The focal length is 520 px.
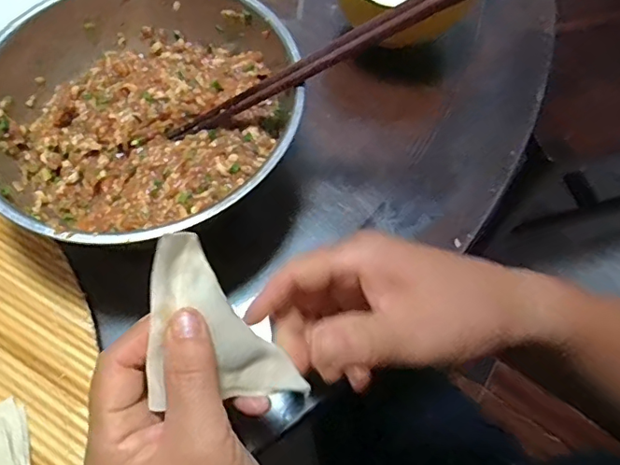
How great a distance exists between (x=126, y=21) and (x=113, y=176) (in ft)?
0.446

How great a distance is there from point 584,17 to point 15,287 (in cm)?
118.1

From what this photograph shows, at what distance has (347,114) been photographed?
43.1 centimetres

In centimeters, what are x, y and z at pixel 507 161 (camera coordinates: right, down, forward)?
(14.7, -5.6, 41.7)

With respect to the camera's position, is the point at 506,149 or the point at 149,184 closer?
the point at 149,184

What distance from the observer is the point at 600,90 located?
1.188m

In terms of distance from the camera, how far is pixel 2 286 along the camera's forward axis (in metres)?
0.331

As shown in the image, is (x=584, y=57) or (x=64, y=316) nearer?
(x=64, y=316)

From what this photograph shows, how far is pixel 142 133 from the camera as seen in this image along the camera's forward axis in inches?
14.49

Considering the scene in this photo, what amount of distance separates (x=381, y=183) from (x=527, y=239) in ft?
3.187

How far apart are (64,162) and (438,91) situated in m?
0.303

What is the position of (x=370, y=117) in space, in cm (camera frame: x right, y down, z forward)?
(4.8, -9.6, 43.3)

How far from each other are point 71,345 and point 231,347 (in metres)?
0.135

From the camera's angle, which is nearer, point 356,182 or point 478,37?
point 356,182

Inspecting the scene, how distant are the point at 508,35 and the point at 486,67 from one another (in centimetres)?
4.2

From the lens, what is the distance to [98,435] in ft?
0.707

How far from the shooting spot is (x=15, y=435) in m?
0.289

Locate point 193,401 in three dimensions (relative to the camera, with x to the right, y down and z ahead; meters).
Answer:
(-0.048, 0.068, 0.214)

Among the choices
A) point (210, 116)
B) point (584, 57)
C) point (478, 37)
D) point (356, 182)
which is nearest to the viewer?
point (210, 116)

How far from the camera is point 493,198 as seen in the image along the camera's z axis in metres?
0.404

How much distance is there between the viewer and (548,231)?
125.2cm

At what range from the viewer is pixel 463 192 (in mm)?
403

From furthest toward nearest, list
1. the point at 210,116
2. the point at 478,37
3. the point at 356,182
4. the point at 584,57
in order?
the point at 584,57
the point at 478,37
the point at 356,182
the point at 210,116
